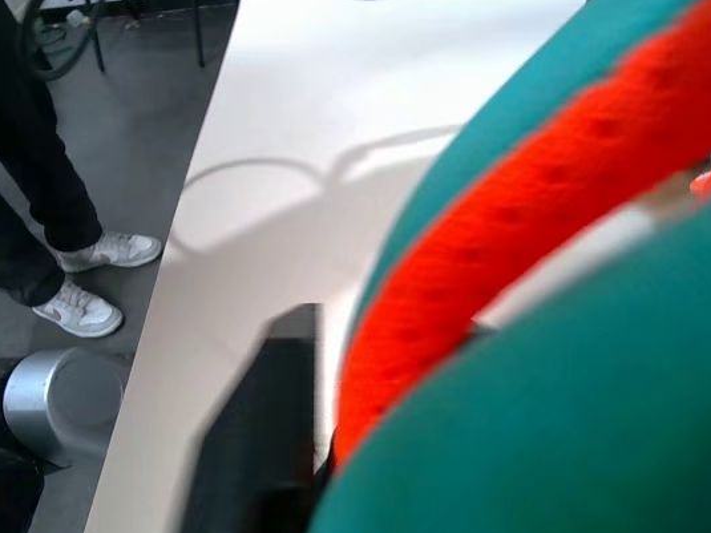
**how far between the point at (433, 335) and the point at (690, 160)
Report lengths in inches. Return JSON.**
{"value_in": 1.2}

**Distance of the point at (121, 267) from camera < 100 inches? Return JSON.**
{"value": true}

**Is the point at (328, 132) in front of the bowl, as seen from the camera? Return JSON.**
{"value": null}

